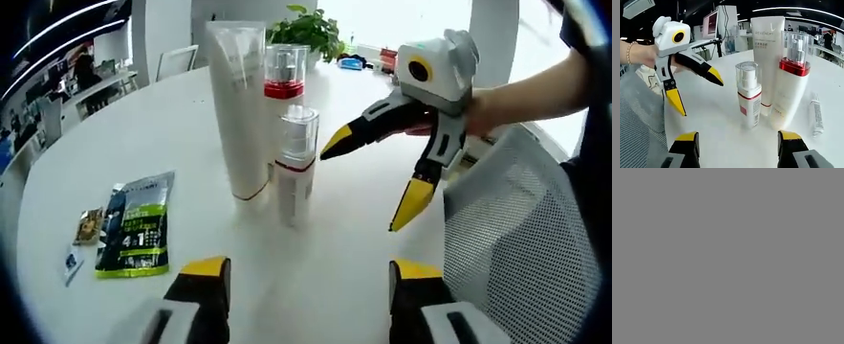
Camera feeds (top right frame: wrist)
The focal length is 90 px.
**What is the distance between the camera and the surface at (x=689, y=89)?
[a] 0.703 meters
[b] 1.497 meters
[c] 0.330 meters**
c

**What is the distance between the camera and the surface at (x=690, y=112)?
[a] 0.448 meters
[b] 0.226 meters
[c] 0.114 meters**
b

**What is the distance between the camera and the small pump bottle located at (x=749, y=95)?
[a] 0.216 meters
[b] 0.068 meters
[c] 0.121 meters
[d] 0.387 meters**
c

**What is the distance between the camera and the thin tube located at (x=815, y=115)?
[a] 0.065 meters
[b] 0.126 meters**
b

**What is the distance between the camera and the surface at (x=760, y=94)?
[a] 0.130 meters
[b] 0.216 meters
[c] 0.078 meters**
a

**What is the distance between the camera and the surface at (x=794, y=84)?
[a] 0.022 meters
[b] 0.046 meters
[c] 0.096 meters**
c

